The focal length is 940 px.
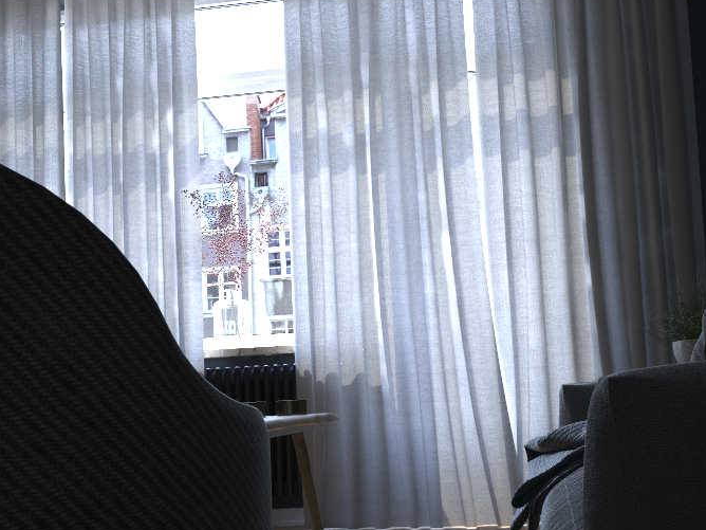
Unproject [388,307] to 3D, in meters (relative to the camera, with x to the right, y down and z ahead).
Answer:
(0.16, 0.19, 4.14)

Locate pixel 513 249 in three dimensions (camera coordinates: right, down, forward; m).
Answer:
(0.70, -0.07, 4.07)

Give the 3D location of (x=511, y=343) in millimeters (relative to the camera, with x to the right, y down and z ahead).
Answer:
(692, 342, 4064)

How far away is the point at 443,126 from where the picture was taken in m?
4.20

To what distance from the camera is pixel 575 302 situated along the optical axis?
399 centimetres

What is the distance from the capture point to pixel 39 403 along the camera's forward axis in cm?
81

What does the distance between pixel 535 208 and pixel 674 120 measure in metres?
0.70

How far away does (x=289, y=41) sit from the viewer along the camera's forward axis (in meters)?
4.46

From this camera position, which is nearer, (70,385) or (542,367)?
(70,385)

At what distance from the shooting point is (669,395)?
0.82m

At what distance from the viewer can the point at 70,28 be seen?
4.71 meters

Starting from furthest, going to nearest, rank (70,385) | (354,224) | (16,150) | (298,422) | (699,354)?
1. (16,150)
2. (354,224)
3. (298,422)
4. (699,354)
5. (70,385)

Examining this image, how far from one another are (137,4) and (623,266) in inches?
103

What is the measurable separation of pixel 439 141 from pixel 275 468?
167 cm

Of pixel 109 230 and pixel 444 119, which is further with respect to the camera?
pixel 109 230

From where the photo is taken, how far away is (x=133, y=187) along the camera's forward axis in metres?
4.49

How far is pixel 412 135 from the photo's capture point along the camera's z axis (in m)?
4.23

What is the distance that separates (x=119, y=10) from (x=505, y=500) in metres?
2.95

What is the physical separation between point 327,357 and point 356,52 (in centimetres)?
140

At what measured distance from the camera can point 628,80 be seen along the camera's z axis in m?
4.10

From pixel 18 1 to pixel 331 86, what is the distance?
168cm

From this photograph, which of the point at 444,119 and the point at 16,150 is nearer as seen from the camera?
the point at 444,119

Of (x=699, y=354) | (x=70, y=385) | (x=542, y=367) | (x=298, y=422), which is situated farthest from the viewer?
(x=542, y=367)
